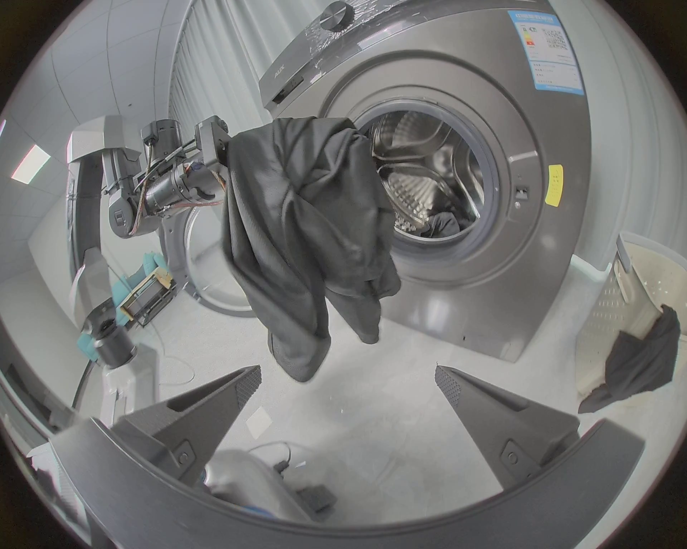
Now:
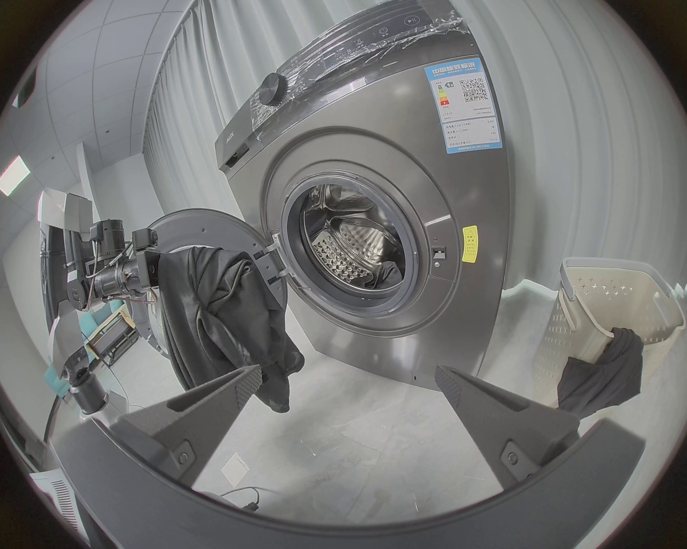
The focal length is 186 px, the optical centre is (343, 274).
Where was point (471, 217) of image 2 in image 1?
[556, 158]
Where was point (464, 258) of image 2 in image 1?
[547, 200]
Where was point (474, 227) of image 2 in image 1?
[560, 167]
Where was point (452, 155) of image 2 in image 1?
[540, 92]
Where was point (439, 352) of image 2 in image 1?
[499, 310]
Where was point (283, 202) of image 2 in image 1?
hidden
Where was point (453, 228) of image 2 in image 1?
[538, 166]
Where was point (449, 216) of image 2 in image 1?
[535, 152]
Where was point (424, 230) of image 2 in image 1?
[508, 165]
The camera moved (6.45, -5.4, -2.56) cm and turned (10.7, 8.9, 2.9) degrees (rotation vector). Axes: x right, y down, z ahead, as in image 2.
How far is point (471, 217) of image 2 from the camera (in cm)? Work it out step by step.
Match in image 1: (556, 158)
Lens distortion: too large to triangulate
Depth ≈ 20.8 cm
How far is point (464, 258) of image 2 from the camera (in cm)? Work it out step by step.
Match in image 1: (547, 200)
Lens distortion: too large to triangulate
Depth ≈ 24.1 cm
